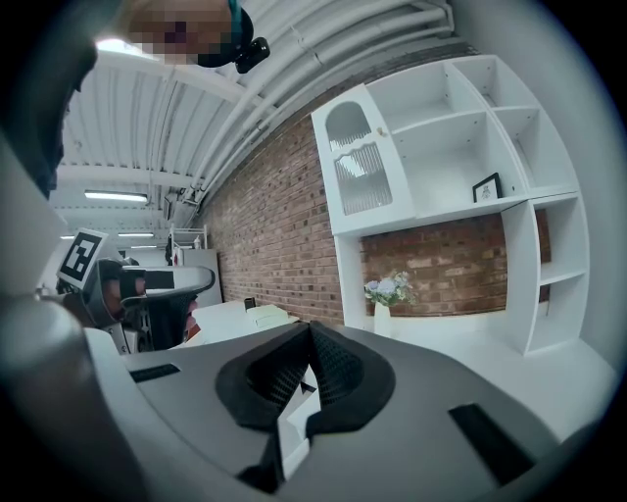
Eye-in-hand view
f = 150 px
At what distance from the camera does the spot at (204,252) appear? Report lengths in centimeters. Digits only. 180.7
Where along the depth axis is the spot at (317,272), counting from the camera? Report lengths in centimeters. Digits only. 98.9
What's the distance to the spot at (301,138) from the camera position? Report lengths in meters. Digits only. 1.061
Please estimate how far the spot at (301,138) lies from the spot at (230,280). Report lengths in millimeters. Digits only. 1844
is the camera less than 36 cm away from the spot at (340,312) no
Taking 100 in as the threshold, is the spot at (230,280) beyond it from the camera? no
